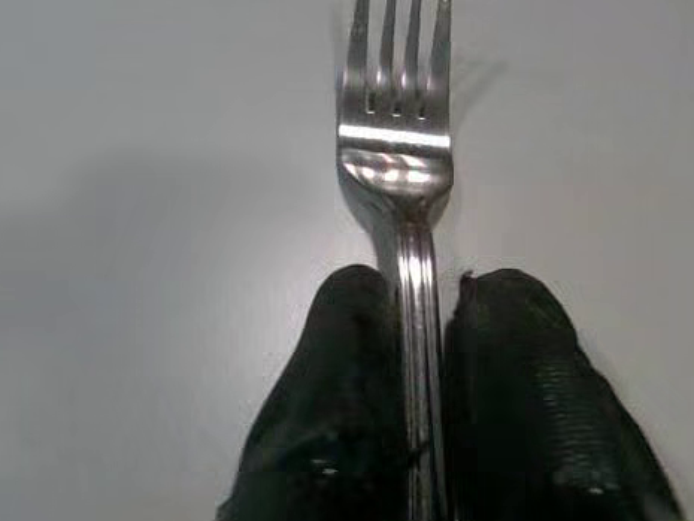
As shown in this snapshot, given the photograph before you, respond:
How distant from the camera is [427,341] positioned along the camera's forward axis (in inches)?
3.76

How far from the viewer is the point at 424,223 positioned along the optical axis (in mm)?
113

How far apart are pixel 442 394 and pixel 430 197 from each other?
0.139ft

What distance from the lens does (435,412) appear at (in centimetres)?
8.6

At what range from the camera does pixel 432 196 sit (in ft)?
0.381

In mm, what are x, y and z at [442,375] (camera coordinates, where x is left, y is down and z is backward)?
(-14, 17, -90)

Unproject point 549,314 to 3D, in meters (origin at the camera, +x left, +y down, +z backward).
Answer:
(-0.026, 0.007, -0.078)

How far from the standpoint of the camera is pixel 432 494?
8.1 cm

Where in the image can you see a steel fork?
(400,138)

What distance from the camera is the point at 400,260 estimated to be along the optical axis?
0.105 m

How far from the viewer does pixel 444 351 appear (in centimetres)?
9.3

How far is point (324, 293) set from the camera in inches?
3.47
